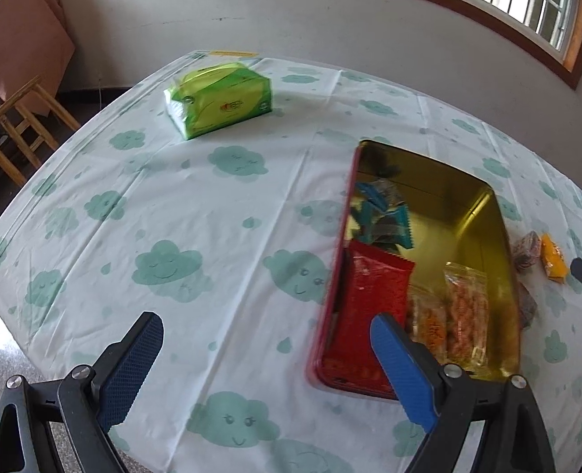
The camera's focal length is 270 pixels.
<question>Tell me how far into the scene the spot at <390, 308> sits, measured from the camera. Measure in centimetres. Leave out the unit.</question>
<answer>18.6</answer>
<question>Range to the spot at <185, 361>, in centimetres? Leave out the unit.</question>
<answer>18.2</answer>
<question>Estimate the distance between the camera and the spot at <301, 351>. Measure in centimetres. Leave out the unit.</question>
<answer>19.6</answer>
